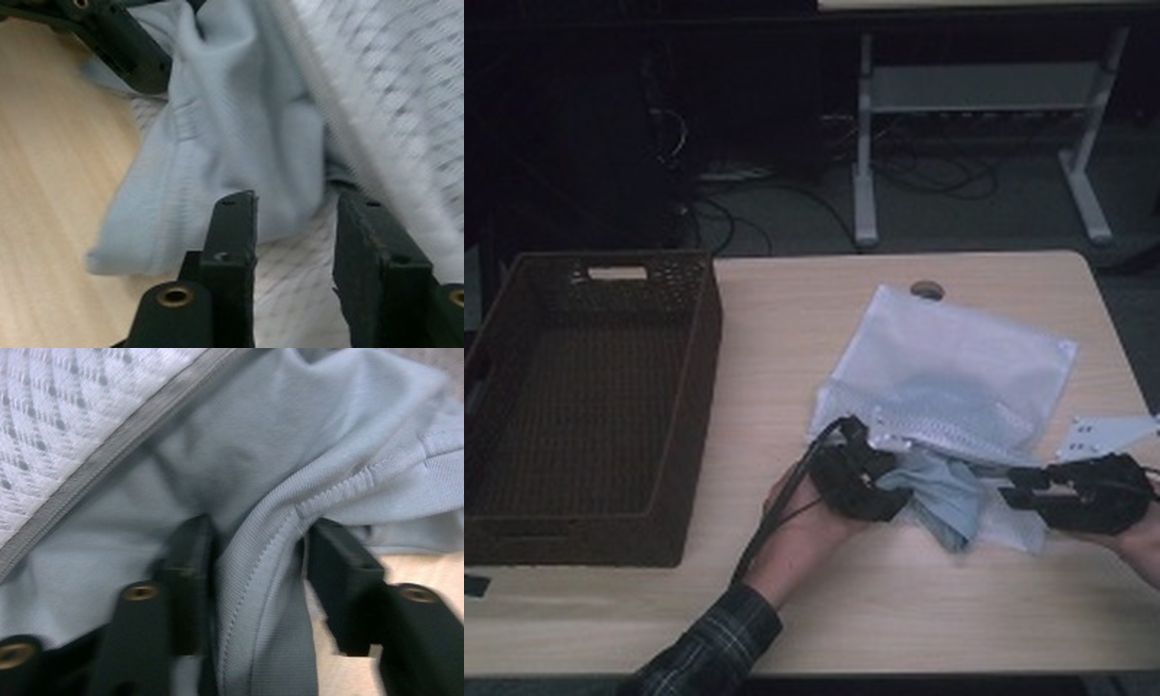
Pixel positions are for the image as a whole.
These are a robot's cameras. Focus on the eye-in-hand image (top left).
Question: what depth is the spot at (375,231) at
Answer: 8.1 cm, roughly.

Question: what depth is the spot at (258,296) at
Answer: 16.1 cm, roughly.

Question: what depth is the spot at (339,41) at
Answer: 13.8 cm, roughly.

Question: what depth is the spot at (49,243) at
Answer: 17.9 cm, roughly.

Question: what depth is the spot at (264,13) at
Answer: 16.4 cm, roughly.

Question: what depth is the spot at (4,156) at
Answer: 20.4 cm, roughly.

